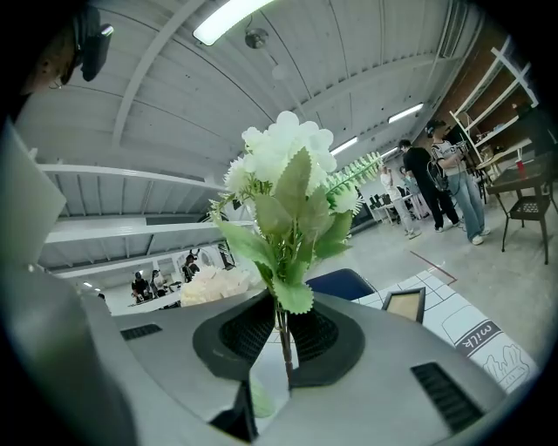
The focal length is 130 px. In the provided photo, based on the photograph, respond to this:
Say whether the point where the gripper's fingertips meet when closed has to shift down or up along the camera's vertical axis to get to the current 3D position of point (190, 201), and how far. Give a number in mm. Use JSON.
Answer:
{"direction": "up", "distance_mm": 298}

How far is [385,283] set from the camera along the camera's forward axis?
68.84 inches

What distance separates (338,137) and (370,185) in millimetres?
2408

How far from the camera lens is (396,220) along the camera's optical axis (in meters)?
3.755

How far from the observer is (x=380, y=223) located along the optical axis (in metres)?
4.367

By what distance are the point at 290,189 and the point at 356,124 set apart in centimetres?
384.9

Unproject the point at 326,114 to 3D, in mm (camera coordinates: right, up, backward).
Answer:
(871, 2103, -2024)

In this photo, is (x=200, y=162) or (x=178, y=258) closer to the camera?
(x=200, y=162)

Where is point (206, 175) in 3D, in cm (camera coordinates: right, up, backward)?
(-135.8, 87.9, -212.2)

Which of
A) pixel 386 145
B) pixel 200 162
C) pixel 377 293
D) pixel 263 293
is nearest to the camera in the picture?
pixel 263 293

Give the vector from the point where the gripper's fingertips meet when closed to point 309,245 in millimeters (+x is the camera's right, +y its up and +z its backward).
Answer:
(26, 39, 24)

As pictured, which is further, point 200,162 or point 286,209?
point 200,162

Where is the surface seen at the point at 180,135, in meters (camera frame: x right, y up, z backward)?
(-1.404, 1.232, -1.356)

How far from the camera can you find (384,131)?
2772 mm

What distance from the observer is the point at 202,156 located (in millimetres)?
1916

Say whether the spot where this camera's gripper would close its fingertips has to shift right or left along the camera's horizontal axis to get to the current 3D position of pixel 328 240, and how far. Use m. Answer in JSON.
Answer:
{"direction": "right", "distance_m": 0.041}

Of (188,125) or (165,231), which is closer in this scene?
(165,231)

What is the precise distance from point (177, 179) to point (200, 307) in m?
1.227

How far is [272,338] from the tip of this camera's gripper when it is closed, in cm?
44.2

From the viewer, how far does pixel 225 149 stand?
79.82 inches

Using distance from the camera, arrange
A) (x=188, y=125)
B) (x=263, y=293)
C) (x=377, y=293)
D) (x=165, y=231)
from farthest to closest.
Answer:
(x=188, y=125) → (x=165, y=231) → (x=377, y=293) → (x=263, y=293)

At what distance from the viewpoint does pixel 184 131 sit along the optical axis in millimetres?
1351

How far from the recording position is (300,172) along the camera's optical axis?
79mm

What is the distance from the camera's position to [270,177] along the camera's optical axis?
3.64 inches

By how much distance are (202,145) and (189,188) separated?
46.38 inches

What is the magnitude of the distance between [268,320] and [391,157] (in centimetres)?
650.5

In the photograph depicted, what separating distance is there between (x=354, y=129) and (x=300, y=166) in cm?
396.4
